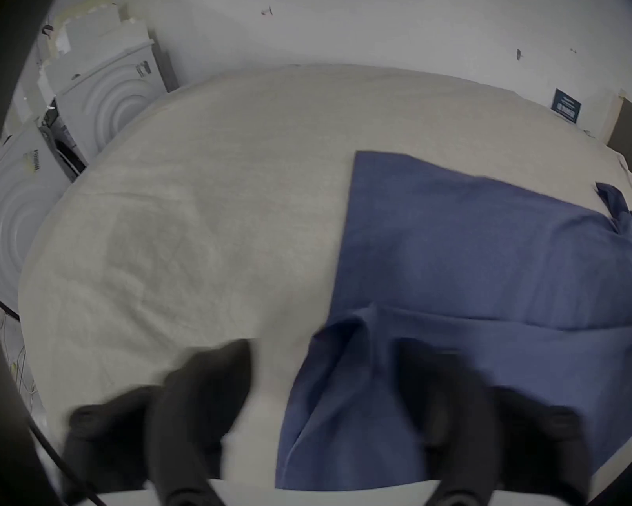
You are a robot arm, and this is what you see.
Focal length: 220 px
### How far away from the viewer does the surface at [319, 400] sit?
Around 11.0 centimeters.

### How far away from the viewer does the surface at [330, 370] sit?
Around 12.2 centimeters.

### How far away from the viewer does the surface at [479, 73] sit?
Around 48.2 centimeters.

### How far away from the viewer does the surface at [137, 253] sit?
Around 19.0 centimeters.

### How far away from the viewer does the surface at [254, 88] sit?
Around 44.7 centimeters.

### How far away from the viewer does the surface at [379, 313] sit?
Around 13.5 centimeters.

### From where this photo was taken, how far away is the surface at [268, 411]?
Around 11.1 centimeters.

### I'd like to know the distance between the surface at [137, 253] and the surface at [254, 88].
Around 49.0 centimeters.

